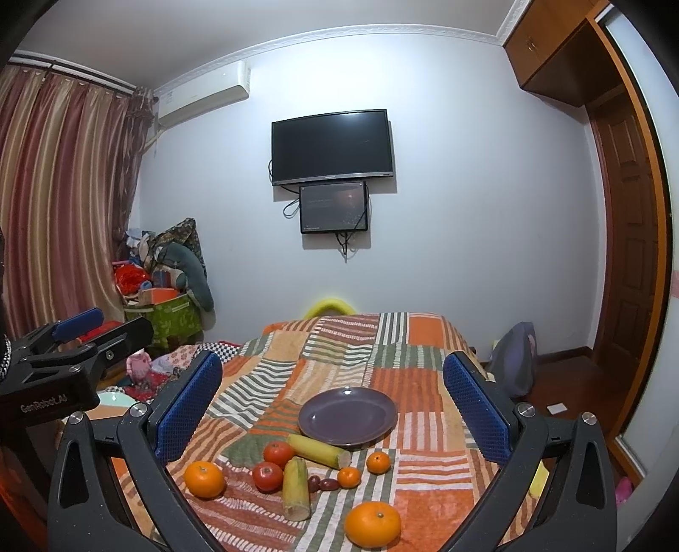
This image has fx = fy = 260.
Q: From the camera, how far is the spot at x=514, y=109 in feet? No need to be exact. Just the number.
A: 4
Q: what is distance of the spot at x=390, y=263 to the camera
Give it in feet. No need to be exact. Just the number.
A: 5
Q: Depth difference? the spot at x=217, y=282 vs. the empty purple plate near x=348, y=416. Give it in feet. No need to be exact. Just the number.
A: 4
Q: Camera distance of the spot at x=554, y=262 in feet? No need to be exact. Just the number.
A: 4
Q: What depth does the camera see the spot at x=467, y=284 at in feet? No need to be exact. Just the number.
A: 5
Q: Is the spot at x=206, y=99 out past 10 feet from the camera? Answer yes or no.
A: no
